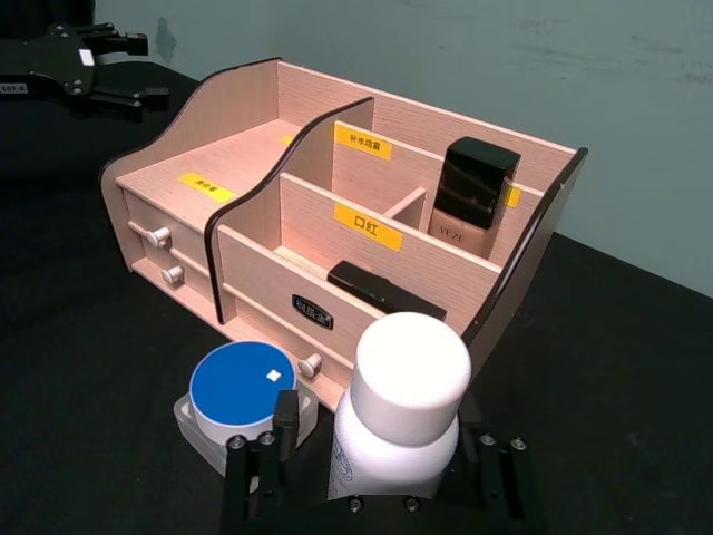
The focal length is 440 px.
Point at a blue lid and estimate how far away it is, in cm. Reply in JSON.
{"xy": [238, 379], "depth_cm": 22.6}
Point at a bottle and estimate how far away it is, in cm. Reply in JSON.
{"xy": [394, 443], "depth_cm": 13.3}
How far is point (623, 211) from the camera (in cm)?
42.4
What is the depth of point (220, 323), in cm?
31.7
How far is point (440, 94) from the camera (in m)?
0.488
